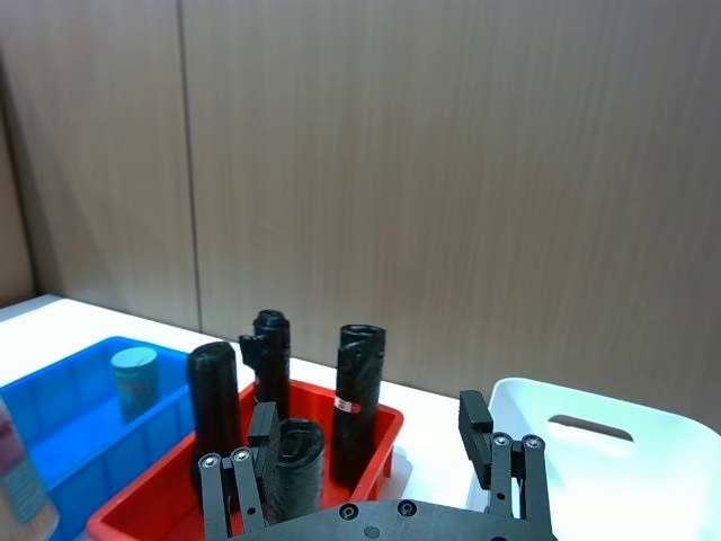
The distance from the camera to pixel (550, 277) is 53 centimeters.
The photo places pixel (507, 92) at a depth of 49 centimeters.
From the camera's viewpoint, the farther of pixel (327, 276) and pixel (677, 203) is pixel (327, 276).
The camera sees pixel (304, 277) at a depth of 65 centimeters.
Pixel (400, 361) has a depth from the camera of 63 centimeters.
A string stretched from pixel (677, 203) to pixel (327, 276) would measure 43 centimeters.
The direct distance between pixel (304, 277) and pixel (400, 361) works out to 18 centimeters.
